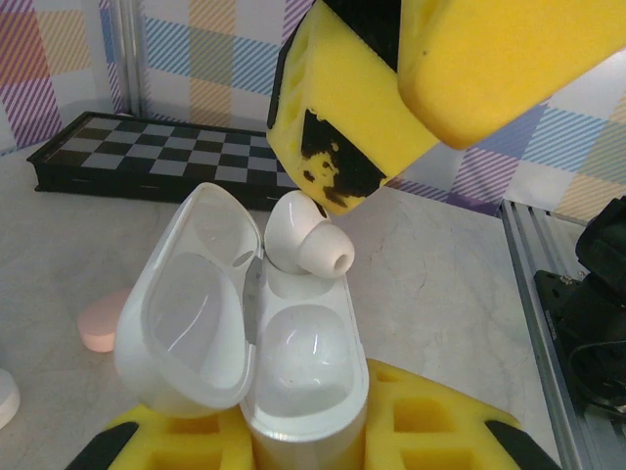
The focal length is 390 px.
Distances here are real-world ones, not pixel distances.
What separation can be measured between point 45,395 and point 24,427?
23 millimetres

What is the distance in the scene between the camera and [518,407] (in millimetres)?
324

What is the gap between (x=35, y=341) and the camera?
30.4 centimetres

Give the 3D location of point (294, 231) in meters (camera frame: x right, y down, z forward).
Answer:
(-0.003, -0.001, 0.084)

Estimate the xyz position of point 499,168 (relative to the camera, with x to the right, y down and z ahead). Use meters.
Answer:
(0.327, -0.115, 0.651)

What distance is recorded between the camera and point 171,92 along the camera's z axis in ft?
2.489

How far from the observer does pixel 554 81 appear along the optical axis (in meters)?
0.054

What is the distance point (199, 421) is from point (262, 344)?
0.016m

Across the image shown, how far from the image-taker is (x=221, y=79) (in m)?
0.717

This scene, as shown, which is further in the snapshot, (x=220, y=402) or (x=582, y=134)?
(x=582, y=134)

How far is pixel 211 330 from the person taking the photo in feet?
0.199

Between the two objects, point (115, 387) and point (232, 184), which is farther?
point (232, 184)

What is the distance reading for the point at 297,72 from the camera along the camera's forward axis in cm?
10.8

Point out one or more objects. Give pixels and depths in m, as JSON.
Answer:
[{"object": "pink pebble", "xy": [98, 323], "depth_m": 0.298}, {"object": "white charging case", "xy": [304, 377], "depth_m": 0.063}]

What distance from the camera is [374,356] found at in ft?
1.131

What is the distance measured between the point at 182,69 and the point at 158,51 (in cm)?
5.4

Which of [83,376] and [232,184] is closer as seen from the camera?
[83,376]

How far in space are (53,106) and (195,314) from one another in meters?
0.718
